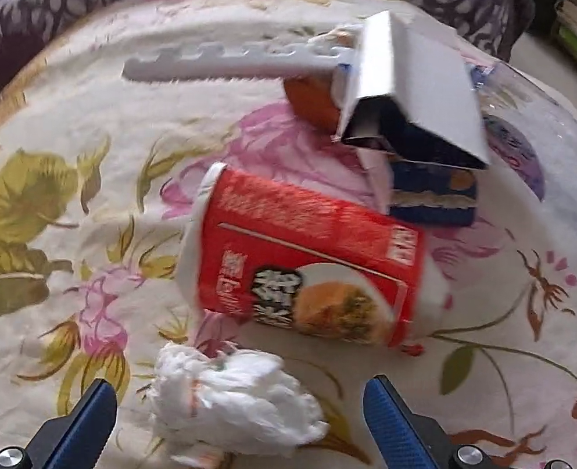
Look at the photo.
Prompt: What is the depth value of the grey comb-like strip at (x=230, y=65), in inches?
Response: 7.8

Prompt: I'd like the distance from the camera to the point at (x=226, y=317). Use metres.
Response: 0.151

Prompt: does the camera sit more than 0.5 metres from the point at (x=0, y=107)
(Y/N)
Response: N.

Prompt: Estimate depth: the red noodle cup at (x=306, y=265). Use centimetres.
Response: 12.3

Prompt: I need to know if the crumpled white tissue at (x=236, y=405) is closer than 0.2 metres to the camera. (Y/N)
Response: Y.

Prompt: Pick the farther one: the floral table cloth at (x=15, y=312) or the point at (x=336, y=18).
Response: point at (x=336, y=18)

